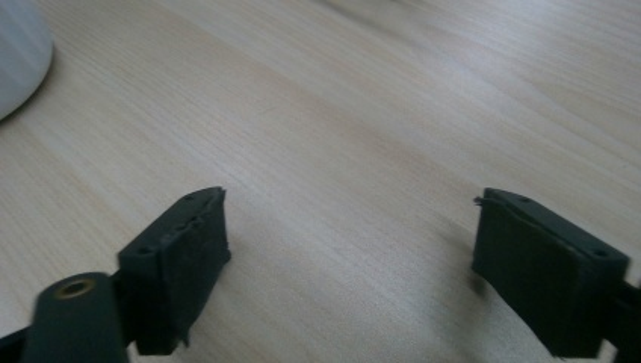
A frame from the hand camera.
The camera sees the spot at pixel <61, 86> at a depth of 136 mm.
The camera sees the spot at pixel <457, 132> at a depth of 127 mm.
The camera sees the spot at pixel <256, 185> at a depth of 115 mm.
